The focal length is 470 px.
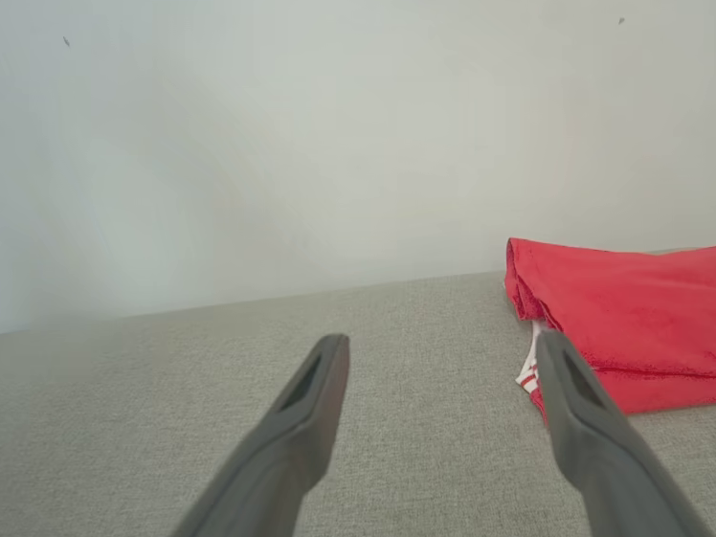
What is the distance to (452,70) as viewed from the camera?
52.6 centimetres

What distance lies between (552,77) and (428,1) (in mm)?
152

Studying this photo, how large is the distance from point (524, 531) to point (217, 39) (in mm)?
547

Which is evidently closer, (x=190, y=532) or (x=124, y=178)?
(x=190, y=532)

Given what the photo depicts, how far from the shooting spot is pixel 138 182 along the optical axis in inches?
24.51

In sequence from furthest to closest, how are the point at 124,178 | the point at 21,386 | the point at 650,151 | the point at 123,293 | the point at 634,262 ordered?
the point at 123,293
the point at 124,178
the point at 650,151
the point at 21,386
the point at 634,262

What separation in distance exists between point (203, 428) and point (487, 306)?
0.223 meters

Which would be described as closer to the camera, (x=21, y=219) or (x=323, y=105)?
(x=323, y=105)

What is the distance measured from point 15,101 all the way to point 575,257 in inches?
24.23

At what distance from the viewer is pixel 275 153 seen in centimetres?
58.7

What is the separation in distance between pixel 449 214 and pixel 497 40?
0.194 metres

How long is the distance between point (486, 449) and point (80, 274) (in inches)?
24.25

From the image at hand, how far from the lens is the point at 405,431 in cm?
25.9

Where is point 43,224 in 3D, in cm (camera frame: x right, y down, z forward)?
(-37.4, -4.9, 65.9)

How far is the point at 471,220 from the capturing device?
0.585 meters

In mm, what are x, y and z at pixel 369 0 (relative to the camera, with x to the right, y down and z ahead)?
(15, -269, 515)

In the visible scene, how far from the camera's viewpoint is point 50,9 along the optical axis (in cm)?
56.2

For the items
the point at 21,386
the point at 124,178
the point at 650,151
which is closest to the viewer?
the point at 21,386

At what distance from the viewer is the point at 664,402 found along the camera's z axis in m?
0.226

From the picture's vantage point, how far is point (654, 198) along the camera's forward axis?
0.541 meters

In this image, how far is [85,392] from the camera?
37.1 cm

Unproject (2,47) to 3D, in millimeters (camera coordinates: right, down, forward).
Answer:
(-361, -225, 584)

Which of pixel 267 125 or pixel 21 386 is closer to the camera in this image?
pixel 21 386
